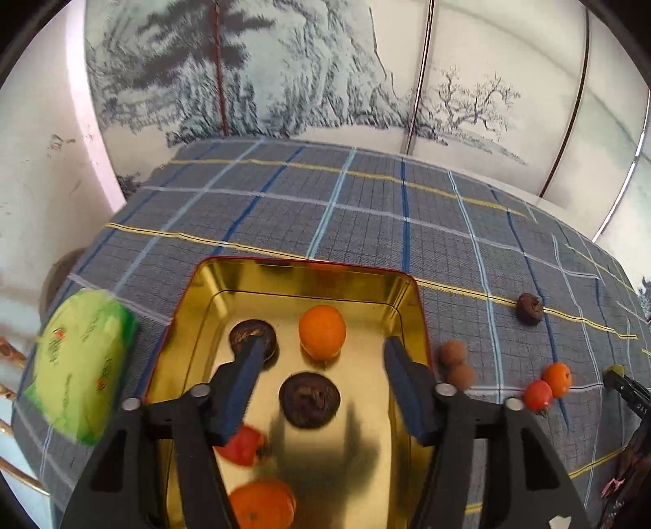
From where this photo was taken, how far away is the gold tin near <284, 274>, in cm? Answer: Around 20.4 centimetres.
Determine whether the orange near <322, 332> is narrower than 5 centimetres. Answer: Yes.
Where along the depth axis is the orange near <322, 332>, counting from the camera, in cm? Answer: Around 17.3 centimetres.
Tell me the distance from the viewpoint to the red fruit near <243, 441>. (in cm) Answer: Around 12.2 centimetres.
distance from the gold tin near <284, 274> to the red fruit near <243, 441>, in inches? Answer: Around 5.2 inches.
